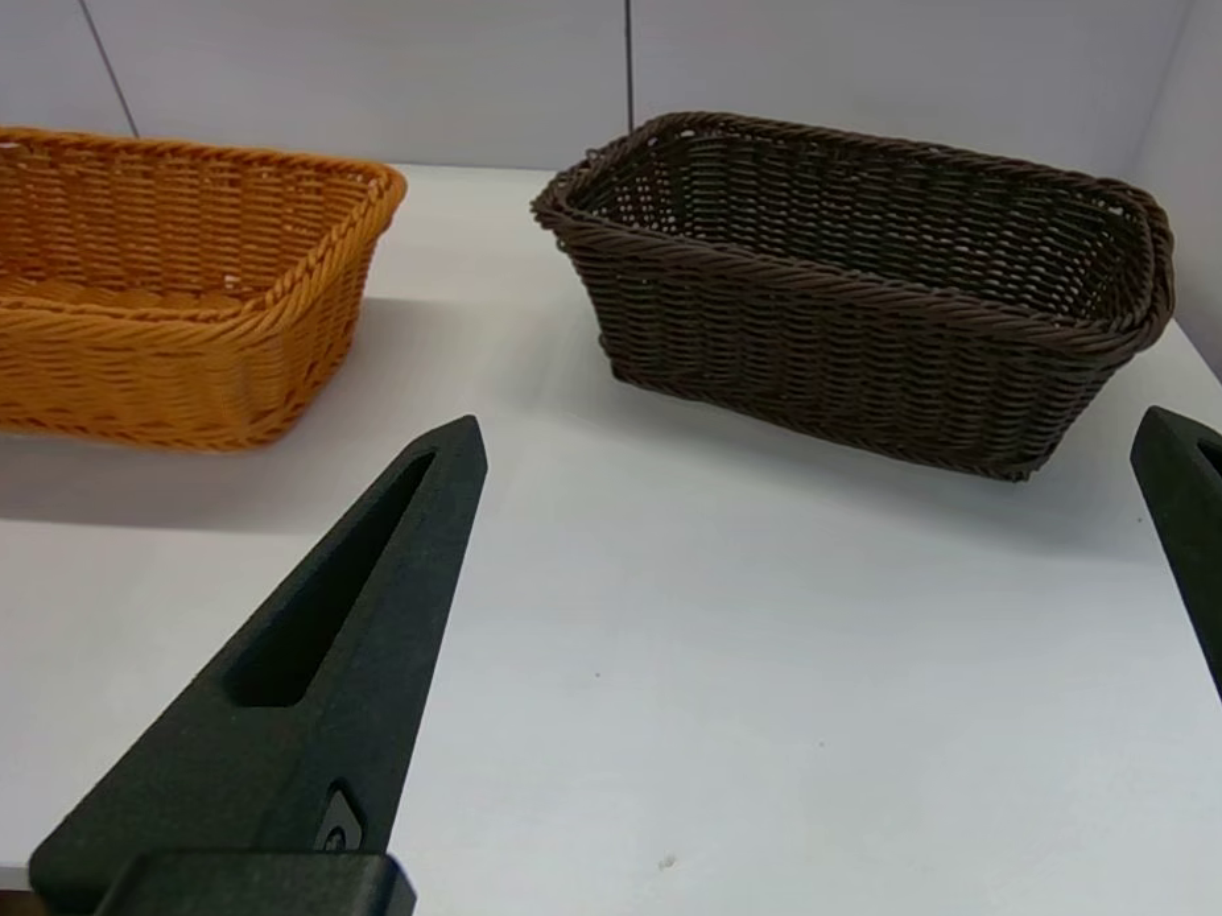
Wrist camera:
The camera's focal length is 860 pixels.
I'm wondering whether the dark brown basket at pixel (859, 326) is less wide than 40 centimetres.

yes

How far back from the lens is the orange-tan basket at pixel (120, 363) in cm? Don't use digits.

thirty-seven centimetres

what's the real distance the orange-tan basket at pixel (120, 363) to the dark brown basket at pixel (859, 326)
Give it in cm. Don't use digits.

thirty-two centimetres

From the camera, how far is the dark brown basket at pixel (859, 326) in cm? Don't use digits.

thirty-six centimetres

